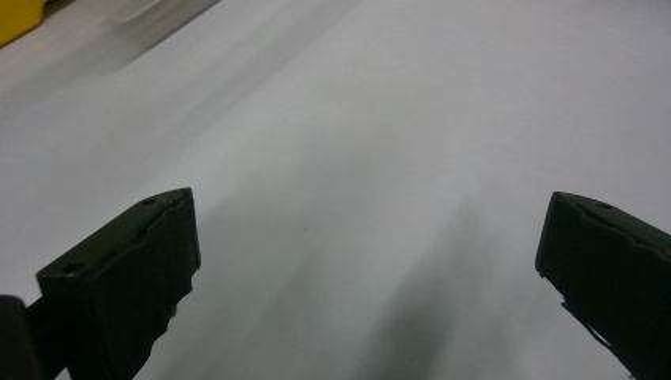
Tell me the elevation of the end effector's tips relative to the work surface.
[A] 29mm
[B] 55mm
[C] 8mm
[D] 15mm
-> [A]
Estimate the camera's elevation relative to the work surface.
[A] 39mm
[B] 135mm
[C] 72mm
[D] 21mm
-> [B]
